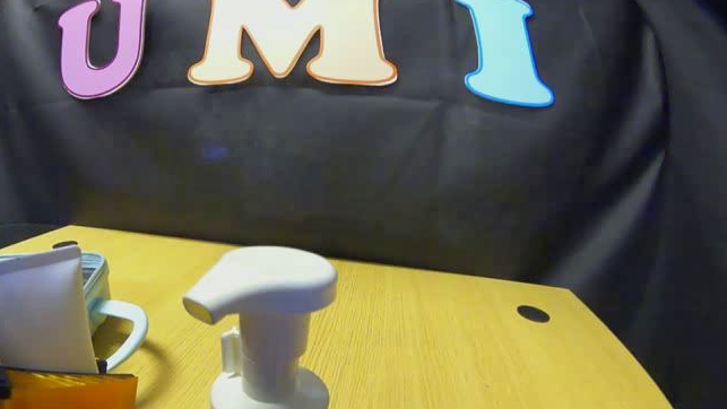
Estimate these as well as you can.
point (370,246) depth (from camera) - 64.0 cm.
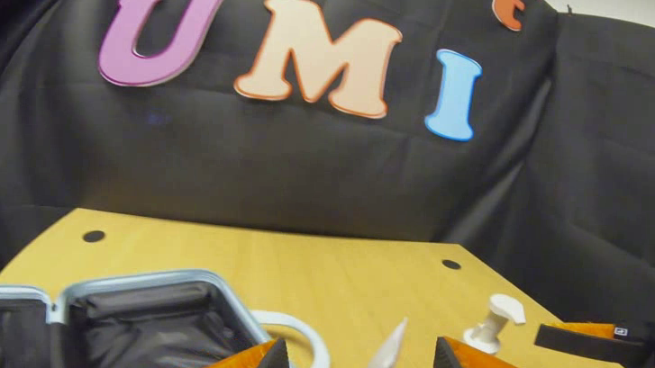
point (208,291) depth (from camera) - 32.2 cm.
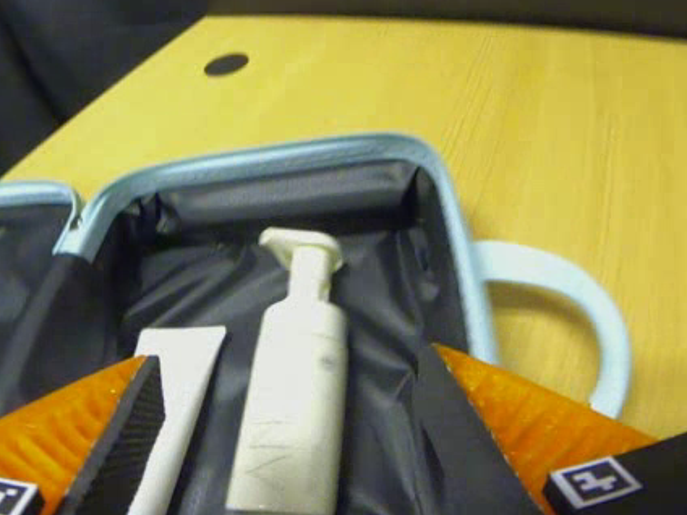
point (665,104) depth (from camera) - 39.0 cm.
